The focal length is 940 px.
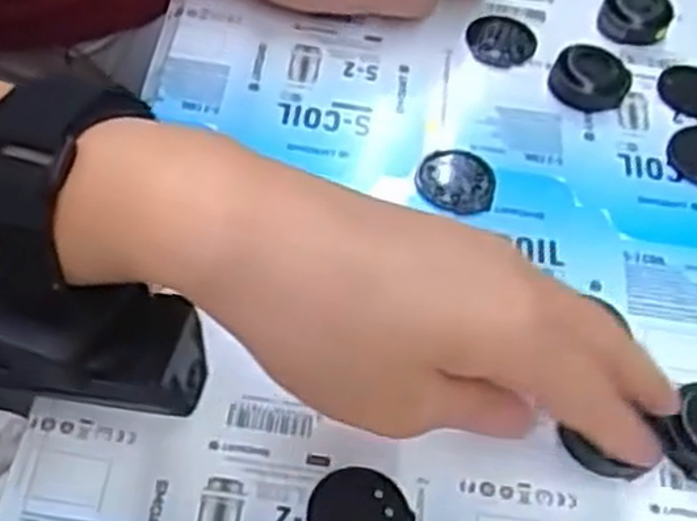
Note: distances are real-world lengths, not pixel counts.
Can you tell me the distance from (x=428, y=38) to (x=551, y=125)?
0.07 m

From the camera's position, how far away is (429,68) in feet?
1.29

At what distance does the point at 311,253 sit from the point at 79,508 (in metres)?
0.12

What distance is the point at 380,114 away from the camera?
0.38 metres

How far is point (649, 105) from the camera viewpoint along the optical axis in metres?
0.39

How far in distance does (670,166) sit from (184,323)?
214mm

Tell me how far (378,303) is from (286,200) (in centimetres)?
3.2

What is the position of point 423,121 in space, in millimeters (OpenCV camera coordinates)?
(30, -55, 375)

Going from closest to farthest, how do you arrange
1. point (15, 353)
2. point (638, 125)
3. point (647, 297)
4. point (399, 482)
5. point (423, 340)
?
point (423, 340) < point (15, 353) < point (399, 482) < point (647, 297) < point (638, 125)

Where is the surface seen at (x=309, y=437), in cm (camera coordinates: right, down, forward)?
(-1.2, 5.5, 29.2)

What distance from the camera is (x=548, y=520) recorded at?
0.28 meters

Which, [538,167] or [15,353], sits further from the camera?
[538,167]

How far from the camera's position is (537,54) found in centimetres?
40.4

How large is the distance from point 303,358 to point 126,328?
0.06 metres

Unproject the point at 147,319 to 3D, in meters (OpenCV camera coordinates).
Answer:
(-0.055, 0.016, 0.255)

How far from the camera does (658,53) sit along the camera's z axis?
1.338ft

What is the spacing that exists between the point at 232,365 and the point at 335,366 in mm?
88

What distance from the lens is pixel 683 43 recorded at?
0.41 metres

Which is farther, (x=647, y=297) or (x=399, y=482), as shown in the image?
(x=647, y=297)

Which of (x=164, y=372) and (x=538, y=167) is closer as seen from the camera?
(x=164, y=372)

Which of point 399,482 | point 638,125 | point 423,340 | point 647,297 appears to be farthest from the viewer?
point 638,125

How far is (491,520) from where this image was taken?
0.927ft

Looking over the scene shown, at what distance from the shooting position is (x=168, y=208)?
212mm
